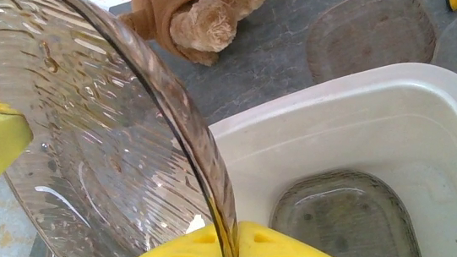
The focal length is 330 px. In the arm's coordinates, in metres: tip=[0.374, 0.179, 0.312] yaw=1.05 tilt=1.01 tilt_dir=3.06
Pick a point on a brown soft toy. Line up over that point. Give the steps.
Brown soft toy: at (192, 16)
Spot straight below the gripper: (403, 253)
Offset right in the image ≈ -0.169 m
Offset up in the image ≈ 0.269 m
Image right, in the arm's axes = (cos(yaw), sin(yaw)) = (cos(1.05), sin(1.05)) = (0.498, 0.867)
Image up, in the arm's axes = (-sin(yaw), cos(yaw)) = (-0.867, 0.498)
Move = offset right × image right + offset up × image up = -0.169 × (0.498, 0.867) + 0.269 × (-0.867, 0.498) = (-0.317, -0.013) m
Target = tip + move = (0.374, 0.179) + (-0.317, -0.013) = (0.057, 0.166) m
Distance to move = √((-0.317)² + (-0.013)²) = 0.317 m
Lined up before the move (within 0.02 m)? 0.317 ≥ 0.02, so no
